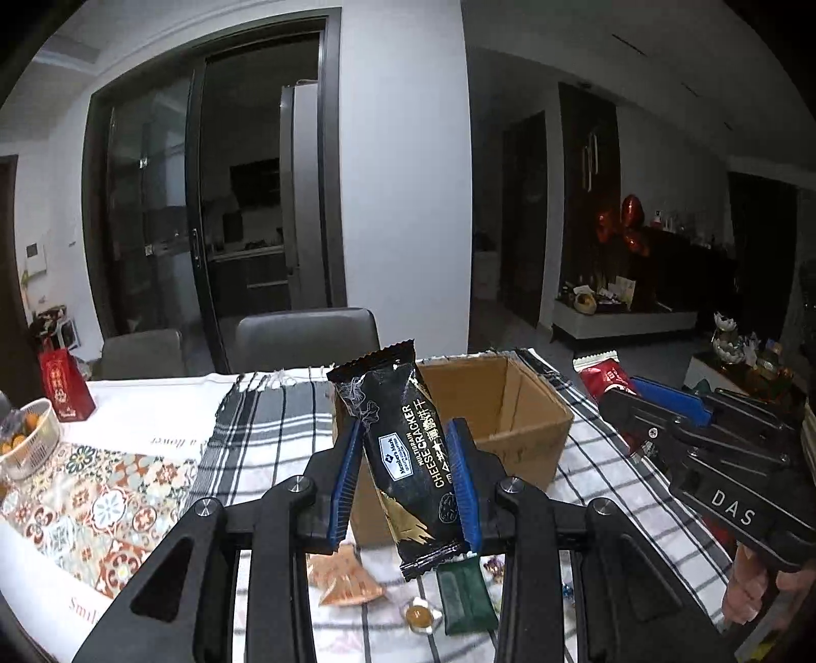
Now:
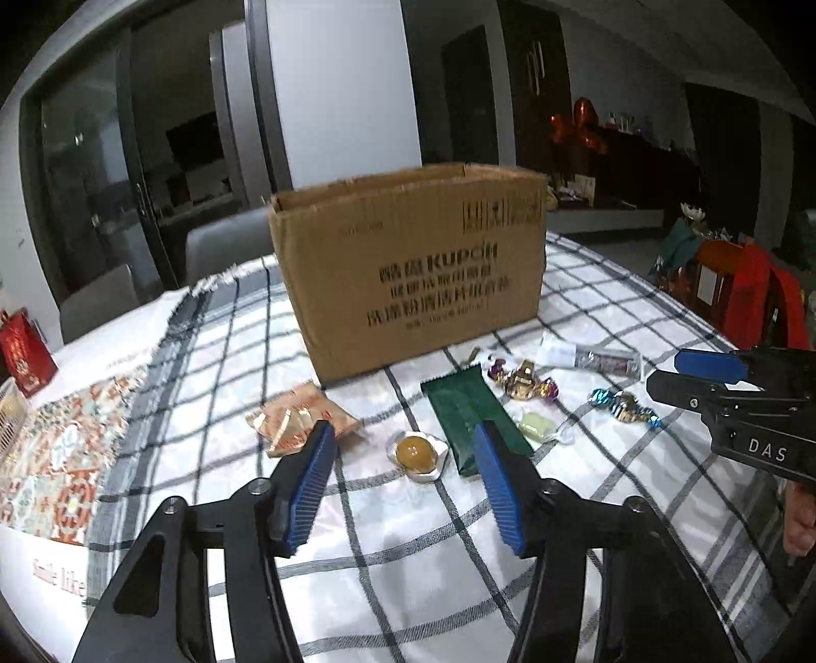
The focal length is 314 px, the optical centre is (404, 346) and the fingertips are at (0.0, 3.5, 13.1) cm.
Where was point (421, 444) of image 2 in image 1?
[424, 611]
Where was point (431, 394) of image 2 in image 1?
[439, 574]
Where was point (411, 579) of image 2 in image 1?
out of view
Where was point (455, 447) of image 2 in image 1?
[446, 614]
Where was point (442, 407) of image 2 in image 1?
[444, 585]
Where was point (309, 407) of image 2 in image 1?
[350, 576]
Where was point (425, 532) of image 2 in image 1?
out of view
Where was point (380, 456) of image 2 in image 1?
[394, 610]
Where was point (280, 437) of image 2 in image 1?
[328, 594]
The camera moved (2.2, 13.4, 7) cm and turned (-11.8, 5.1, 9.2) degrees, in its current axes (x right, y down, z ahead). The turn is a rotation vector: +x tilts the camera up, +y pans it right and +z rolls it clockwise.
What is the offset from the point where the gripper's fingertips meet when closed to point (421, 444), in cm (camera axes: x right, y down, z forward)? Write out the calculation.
Match in image 1: (424, 611)
Lens distortion: too large to triangulate
Estimated depth ≈ 19.7 cm
Right of the camera ≈ 1.1 cm
Down from the camera ≈ 6.3 cm
Offset = (right, down, depth) - fingertips = (1.1, 6.3, 19.7) - (0.0, 3.5, 13.1) = (1.1, 2.8, 6.6) cm
Between the fingers? no
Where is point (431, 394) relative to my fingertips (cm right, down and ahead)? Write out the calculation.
Match in image 1: (439, 574)
Lens distortion: too large to triangulate
Estimated depth ≈ 23.7 cm
Right of the camera = (x - centre x) × depth / focal length = (431 - 404) × 23.7 / 314 = 2.0 cm
Down from the camera = (y - centre y) × depth / focal length = (394 - 346) × 23.7 / 314 = 3.6 cm
Offset = (right, down, depth) - fingertips = (2.0, 3.6, 23.7) - (0.0, 3.5, 13.1) = (2.0, 0.1, 10.6) cm
Between the fingers? no
